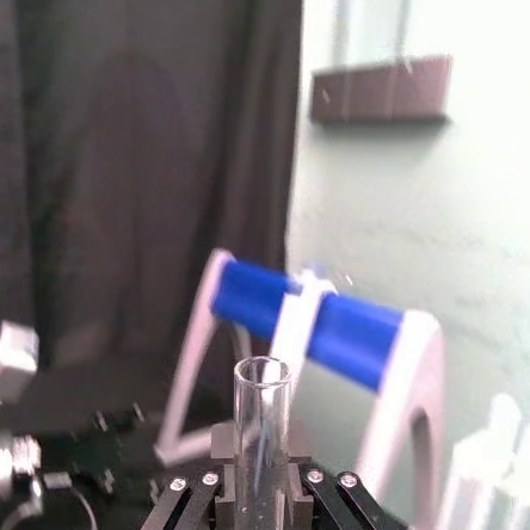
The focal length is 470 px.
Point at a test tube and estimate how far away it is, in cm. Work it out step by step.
Position in the image: (264, 402)
Endpoints: (234, 445), (287, 445)
Span in pixels = 287 - 234 = 53 px
True span ≈ 1.5 cm
Distance from the camera = focal length * true span / span in pixels = 470 * 1.5 / 53 = 13.3 cm
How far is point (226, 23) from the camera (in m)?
0.802
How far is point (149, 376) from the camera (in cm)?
82.9
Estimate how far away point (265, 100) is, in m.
0.858
